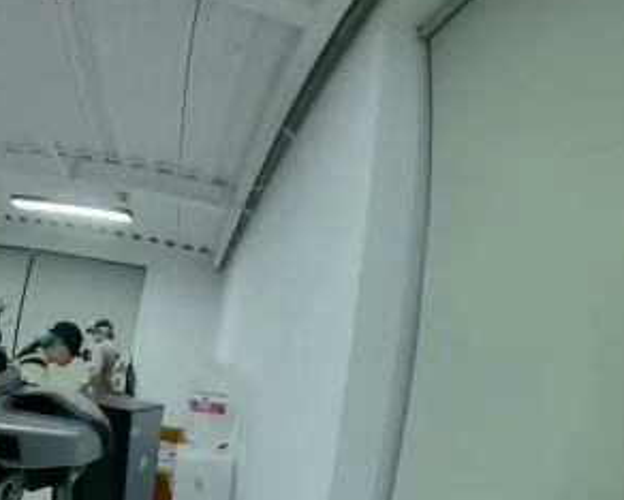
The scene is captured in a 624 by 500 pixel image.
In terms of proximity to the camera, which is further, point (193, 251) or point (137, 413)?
point (193, 251)

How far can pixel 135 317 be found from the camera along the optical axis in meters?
4.042

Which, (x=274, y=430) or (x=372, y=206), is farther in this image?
(x=274, y=430)

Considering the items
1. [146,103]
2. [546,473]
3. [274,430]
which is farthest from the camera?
[146,103]

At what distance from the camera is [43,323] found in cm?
365.7

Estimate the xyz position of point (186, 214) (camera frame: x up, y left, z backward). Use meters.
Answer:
(0.429, 1.357, -3.557)

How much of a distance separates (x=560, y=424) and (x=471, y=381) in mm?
190

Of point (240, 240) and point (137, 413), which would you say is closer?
point (137, 413)

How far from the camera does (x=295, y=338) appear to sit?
100.7 cm

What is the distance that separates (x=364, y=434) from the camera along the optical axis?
0.615m

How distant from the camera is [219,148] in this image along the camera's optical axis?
246.5 centimetres

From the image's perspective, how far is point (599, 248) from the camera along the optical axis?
396mm

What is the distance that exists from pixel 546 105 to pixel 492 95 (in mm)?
179

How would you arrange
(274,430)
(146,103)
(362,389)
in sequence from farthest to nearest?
(146,103)
(274,430)
(362,389)

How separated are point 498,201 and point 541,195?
98 mm

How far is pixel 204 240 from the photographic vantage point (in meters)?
4.204

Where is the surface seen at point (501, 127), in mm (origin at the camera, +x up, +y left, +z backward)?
(292, -404, -678)

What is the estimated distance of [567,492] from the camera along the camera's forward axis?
0.917 feet

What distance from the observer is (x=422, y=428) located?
22.83 inches

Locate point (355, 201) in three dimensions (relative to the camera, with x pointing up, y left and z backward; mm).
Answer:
(126, -112, -862)

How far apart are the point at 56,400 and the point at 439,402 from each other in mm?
626

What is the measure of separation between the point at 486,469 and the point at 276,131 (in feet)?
6.286

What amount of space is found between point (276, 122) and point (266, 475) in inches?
69.22
